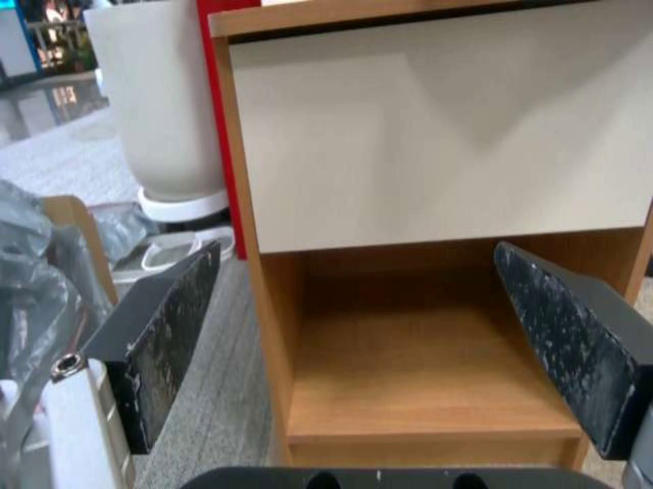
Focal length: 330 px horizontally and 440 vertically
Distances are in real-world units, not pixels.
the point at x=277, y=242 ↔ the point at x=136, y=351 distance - 252 millimeters
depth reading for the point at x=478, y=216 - 306 millimeters
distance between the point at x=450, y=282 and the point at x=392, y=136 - 407 millimeters
